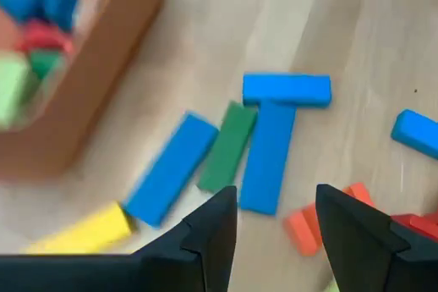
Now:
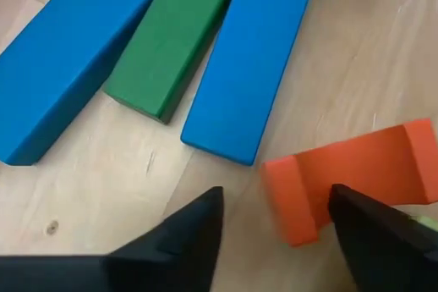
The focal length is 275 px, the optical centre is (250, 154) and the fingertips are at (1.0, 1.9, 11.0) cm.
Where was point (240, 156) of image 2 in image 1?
[267, 210]
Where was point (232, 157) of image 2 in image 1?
[263, 212]
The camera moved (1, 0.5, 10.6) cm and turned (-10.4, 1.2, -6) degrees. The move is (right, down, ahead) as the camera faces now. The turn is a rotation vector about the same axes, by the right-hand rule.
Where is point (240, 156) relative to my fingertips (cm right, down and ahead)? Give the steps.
Match in image 1: (267, 210)
Lens distortion: small, but the shift is too small to rely on once the turn is undone
Depth by eye ≈ 10.4 cm
Right of the camera = (x - centre x) · depth / focal length = (240 - 250) · 10.4 / 275 = -0.4 cm
Down from the camera = (y - centre y) · depth / focal length = (156 - 154) · 10.4 / 275 = 0.1 cm
From the fingertips = (right, down, depth) - fingertips = (-0.4, 0.1, 10.4) - (1.0, 1.9, 11.0) = (-1.4, -1.8, -0.6) cm
Between the fingers? no
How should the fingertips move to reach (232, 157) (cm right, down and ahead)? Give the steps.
Match in image 1: (263, 212)
Lens distortion: small
Without the rotation = (263, 212) rotated by (10.4, -1.2, 6) degrees = (254, 162)
Shift in x = 254 - 232 = 22 px
Pixels from centre = 254 - 250 = 4 px
Depth = (focal length · move right - pixels from centre · move ahead) / shift = (275 · 1 - 4 · 10.6) / 22 = (275 - 42.4) / 22 = 232.6 / 22 = 10.6 cm
Right of the camera = (x - centre x) · depth / focal length = (232 - 250) · 10.6 / 275 = -0.7 cm
Down from the camera = (y - centre y) · depth / focal length = (157 - 154) · 10.6 / 275 = 0.1 cm
From the fingertips = (right, down, depth) - fingertips = (-0.7, 0.1, 10.6) - (1.0, 1.9, 11.0) = (-1.7, -1.8, -0.4) cm
Between the fingers? maybe
